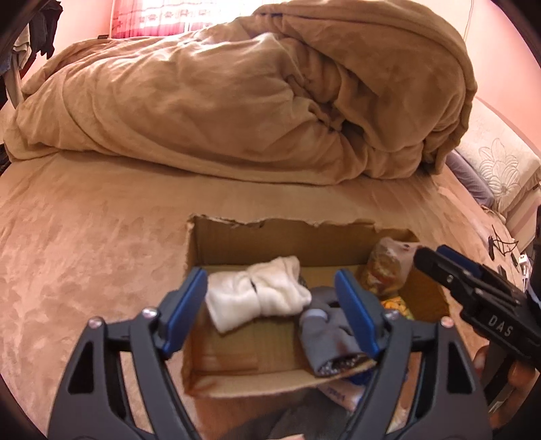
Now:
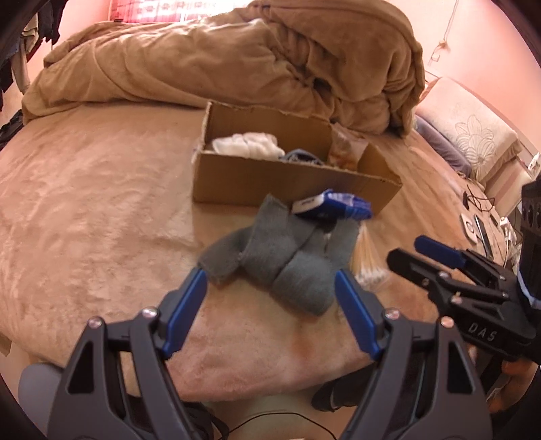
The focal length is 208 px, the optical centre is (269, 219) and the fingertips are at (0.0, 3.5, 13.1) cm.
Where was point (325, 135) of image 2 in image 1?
[365, 243]
